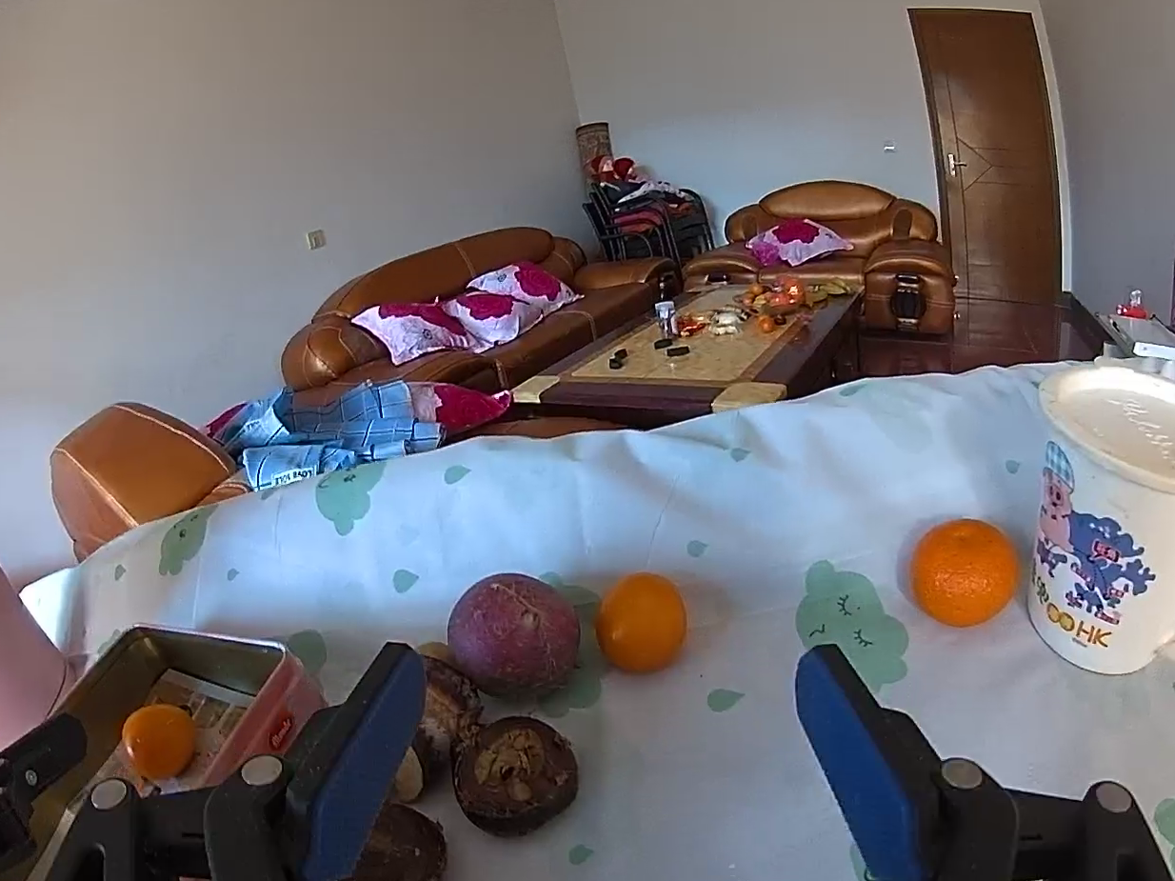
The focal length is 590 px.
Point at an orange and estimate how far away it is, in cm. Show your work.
Location: (642, 621)
Endpoints: (641, 572), (641, 673)
Size in the image = 673 - 572 = 101 px
True size: about 4.1 cm
Distance from the camera = focal length * true size / size in the image = 590 * 4.1 / 101 = 24.0 cm
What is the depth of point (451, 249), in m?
2.906
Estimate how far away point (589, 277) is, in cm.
336.6
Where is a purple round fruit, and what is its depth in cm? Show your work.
Location: (513, 632)
Endpoints: (447, 635), (580, 635)
Size in the image = 580 - 447 = 133 px
True size: about 5.1 cm
Distance from the camera = focal length * true size / size in the image = 590 * 5.1 / 133 = 22.6 cm
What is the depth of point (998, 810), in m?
0.059
